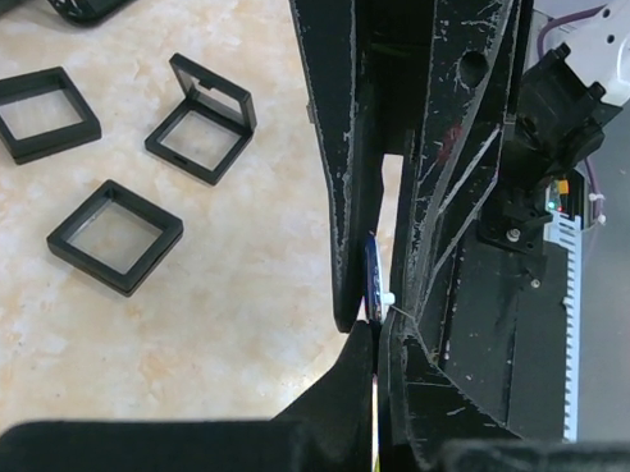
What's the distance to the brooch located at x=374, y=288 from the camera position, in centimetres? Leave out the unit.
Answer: 15.1
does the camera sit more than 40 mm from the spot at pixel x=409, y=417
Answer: Yes
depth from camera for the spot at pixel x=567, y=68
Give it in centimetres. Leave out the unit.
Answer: 44.7
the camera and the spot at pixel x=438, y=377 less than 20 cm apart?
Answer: Yes
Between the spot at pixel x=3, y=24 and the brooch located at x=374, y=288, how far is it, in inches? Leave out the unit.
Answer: 21.0
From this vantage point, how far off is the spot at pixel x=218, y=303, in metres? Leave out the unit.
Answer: 0.448
